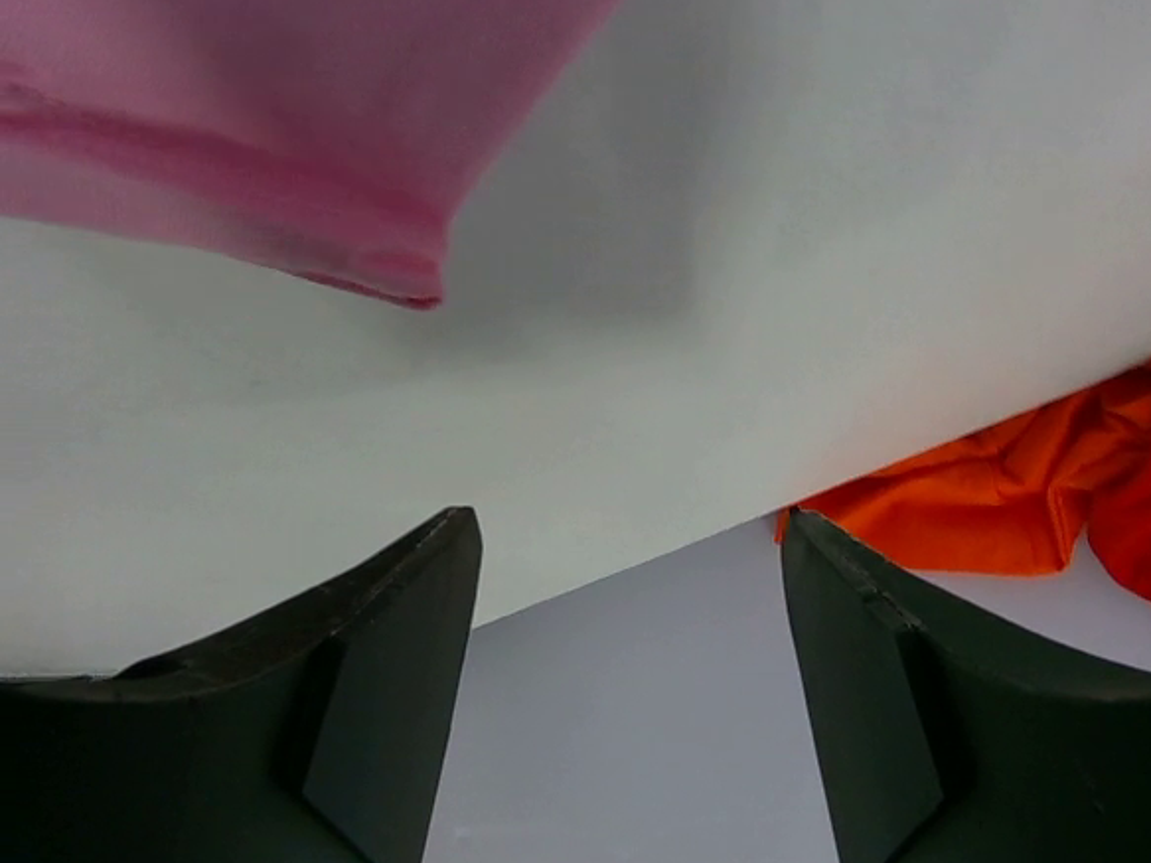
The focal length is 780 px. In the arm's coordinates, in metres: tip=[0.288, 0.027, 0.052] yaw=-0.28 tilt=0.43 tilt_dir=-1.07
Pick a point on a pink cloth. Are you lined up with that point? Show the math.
Pink cloth: pixel (287, 103)
Where the gripper would land: (558, 316)
Error right in the image ≈ -0.029 m
Error up in the image ≈ 0.071 m
Image right, in the arm's axes = (cos(yaw), sin(yaw)) = (cos(-0.28), sin(-0.28)) = (0.961, -0.276)
Image up, in the arm's axes = (-sin(yaw), cos(yaw)) = (0.276, 0.961)
Move = error right · image right + error up · image up = -0.029 · (0.961, -0.276) + 0.071 · (0.276, 0.961) = (-0.008, 0.076) m
Target = tip + move = (0.288, 0.027) + (-0.008, 0.076) = (0.280, 0.103) m
Length of the move = √((-0.008)² + 0.076²) = 0.076 m
Lined up (within 0.02 m)? 0.076 ≥ 0.02, so no
